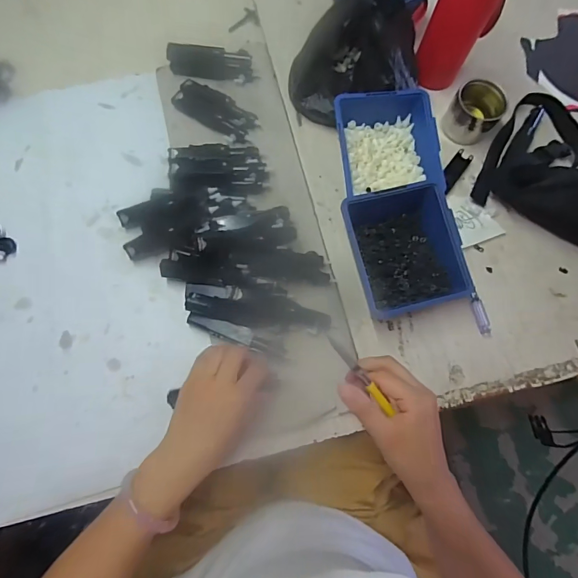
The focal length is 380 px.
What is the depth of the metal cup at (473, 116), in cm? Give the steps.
Edges: (493, 82), (454, 142)
True size ~ 9.8 cm
Apparent size = sqrt((493 - 454)**2 + (142 - 82)**2) = 72 px
Distance from the camera = focal length * true size / apparent size = 380 * 9.8 / 72 = 51.7 cm
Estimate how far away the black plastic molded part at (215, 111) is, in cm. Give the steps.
Edges: (180, 84), (256, 128)
True size ~ 12.4 cm
Apparent size = sqrt((256 - 180)**2 + (128 - 84)**2) = 88 px
Distance from the camera = focal length * true size / apparent size = 380 * 12.4 / 88 = 53.5 cm
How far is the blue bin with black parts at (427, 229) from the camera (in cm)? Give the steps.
Edges: (390, 190), (422, 309)
True size ~ 14.8 cm
Apparent size = sqrt((422 - 390)**2 + (309 - 190)**2) = 123 px
Distance from the camera = focal length * true size / apparent size = 380 * 14.8 / 123 = 45.7 cm
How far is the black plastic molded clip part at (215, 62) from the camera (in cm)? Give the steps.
Edges: (166, 57), (252, 67)
True size ~ 12.5 cm
Apparent size = sqrt((252 - 166)**2 + (67 - 57)**2) = 87 px
Distance from the camera = focal length * true size / apparent size = 380 * 12.5 / 87 = 54.6 cm
